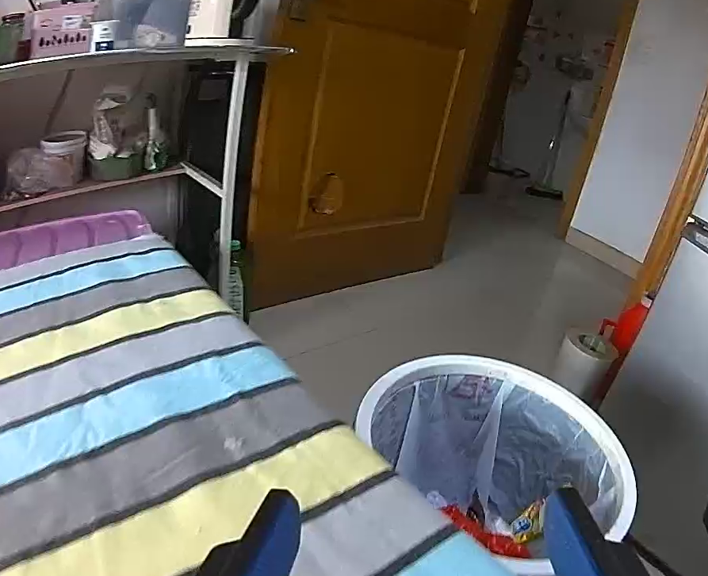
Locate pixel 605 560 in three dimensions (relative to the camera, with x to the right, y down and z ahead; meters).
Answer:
(0.047, 0.051, 0.073)

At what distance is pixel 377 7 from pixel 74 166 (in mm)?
850

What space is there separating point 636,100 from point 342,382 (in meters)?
2.09

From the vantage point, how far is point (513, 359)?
1.35 m

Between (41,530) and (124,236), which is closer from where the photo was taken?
(41,530)

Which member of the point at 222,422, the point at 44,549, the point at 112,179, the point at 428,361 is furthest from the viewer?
the point at 112,179

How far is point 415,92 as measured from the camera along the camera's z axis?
1372mm

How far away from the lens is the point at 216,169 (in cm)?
116.2

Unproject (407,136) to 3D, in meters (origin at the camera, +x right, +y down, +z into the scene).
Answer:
(0.151, -0.469, 1.443)

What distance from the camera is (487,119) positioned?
2.85 metres

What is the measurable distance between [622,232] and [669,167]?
44.8 centimetres

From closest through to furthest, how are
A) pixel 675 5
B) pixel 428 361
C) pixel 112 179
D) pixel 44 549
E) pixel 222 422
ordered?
pixel 44 549 < pixel 222 422 < pixel 428 361 < pixel 112 179 < pixel 675 5

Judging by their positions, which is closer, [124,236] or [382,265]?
[124,236]

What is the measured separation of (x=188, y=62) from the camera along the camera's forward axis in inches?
48.42

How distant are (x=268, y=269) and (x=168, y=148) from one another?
45.0 centimetres

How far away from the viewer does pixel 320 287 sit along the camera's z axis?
1496mm

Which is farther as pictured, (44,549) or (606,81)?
(606,81)

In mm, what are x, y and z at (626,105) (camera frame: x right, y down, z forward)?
(1346, -1006, 2111)

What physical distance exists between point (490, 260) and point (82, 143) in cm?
161.7

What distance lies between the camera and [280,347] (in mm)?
1238

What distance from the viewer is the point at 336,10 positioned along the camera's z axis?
1082 mm

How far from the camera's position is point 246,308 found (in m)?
1.29

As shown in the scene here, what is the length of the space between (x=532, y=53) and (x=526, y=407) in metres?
3.23
